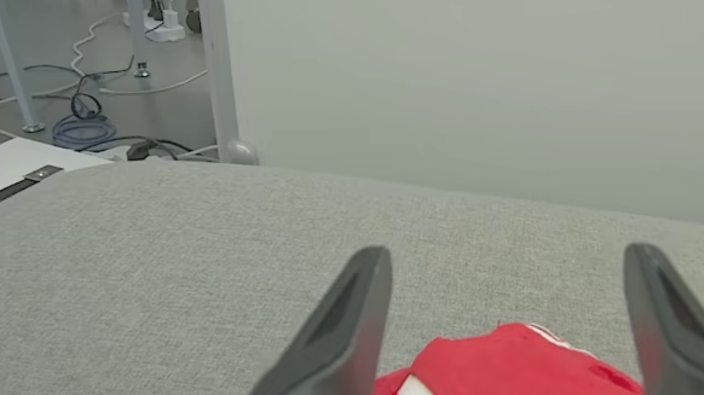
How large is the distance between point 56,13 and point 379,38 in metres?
1.719

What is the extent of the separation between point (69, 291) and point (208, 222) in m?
0.087

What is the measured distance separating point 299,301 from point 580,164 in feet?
1.389

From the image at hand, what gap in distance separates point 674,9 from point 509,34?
161mm

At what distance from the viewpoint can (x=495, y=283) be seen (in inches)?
13.00

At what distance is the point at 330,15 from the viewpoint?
2.104ft

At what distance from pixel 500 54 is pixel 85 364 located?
46.5 cm

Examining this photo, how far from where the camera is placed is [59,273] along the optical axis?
1.191 feet

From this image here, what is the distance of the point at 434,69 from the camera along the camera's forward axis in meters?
0.632

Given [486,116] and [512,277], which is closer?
[512,277]

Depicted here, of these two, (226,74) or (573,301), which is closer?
(573,301)

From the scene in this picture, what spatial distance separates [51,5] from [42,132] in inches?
38.37

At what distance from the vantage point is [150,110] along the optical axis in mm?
1465

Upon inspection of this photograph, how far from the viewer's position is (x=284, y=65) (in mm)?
690

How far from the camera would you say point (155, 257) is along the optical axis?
0.368 m

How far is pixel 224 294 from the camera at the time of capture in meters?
0.334

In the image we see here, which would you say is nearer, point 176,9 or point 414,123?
point 414,123

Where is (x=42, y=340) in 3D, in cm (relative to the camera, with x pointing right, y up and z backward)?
(-14.5, -6.9, -31.4)

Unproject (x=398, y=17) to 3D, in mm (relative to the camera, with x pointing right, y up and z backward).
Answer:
(49, 185, -617)

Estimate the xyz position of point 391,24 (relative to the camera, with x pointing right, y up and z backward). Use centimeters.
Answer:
(4.2, 17.9, -62.4)

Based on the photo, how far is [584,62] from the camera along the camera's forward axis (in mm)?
574

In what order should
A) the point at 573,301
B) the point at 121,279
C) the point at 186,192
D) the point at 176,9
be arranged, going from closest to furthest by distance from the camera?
the point at 573,301
the point at 121,279
the point at 186,192
the point at 176,9

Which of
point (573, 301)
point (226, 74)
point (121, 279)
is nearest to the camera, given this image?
point (573, 301)
